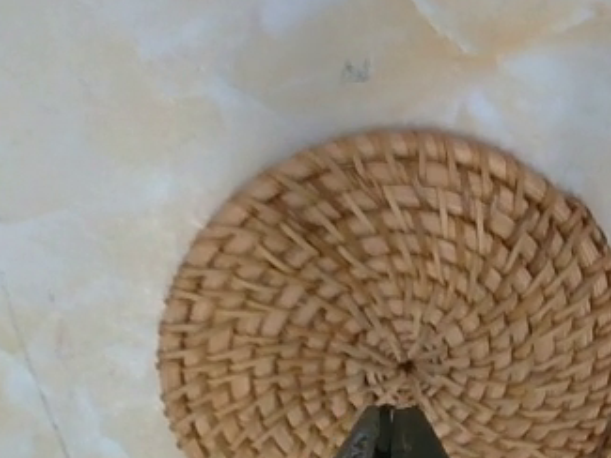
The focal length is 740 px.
[request] How far off is pixel (x=213, y=243) from whoever took this picture (m)?
[reply] 0.157 meters
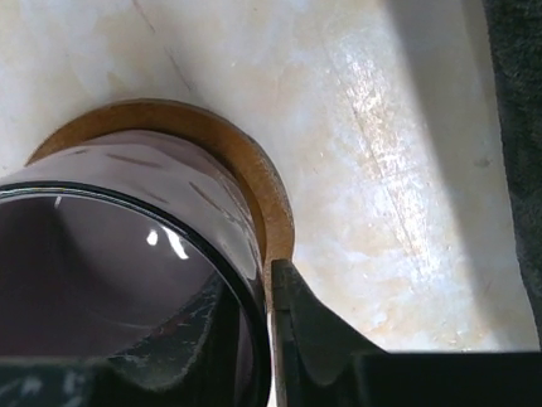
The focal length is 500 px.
[request] How far off is pixel (x=472, y=98) from whoever took this picture (m)?
[reply] 0.189 meters
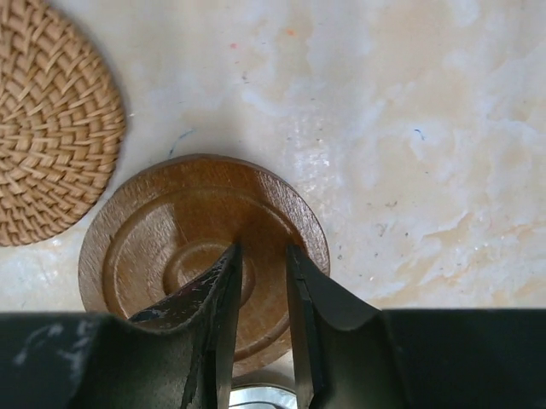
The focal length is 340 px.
[request] How far off is pixel (x=124, y=23) from whoever took this picture (m)?
[reply] 0.122 meters
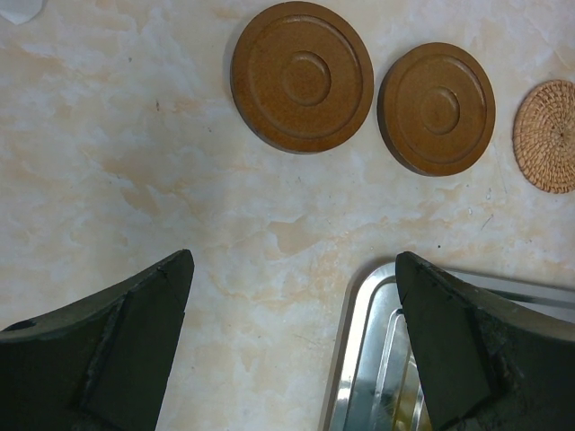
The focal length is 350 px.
[request] How far off is pixel (x=449, y=70) from whoever took this picture (m)?
[reply] 0.291 meters
